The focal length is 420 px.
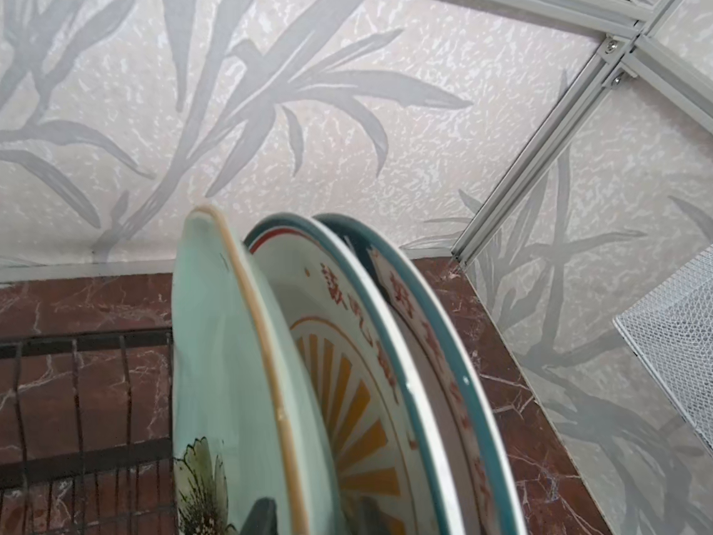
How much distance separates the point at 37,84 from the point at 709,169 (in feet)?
2.292

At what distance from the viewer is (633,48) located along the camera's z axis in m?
0.553

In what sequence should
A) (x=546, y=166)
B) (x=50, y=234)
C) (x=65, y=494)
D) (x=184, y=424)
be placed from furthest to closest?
1. (x=546, y=166)
2. (x=50, y=234)
3. (x=65, y=494)
4. (x=184, y=424)

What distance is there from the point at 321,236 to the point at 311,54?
0.375 metres

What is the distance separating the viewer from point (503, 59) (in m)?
0.544

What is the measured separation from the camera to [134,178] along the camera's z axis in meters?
0.466

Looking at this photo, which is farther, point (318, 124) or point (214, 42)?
point (318, 124)

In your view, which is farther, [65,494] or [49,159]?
[49,159]

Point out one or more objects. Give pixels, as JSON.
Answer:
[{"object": "racked pale teal plate", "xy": [239, 398]}]

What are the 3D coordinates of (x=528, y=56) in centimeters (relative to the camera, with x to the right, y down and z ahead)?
(21.0, -24.4, 55.6)

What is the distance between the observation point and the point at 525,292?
0.724m

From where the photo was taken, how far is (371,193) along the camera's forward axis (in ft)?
2.088

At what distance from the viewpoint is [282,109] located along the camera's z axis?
0.478m

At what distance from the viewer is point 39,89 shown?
0.366 m

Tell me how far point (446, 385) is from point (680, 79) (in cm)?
57.5

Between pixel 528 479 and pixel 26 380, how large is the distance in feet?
1.956

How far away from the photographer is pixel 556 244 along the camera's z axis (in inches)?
26.45

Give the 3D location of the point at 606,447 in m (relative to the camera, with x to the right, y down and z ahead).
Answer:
(0.347, 0.237, 0.618)
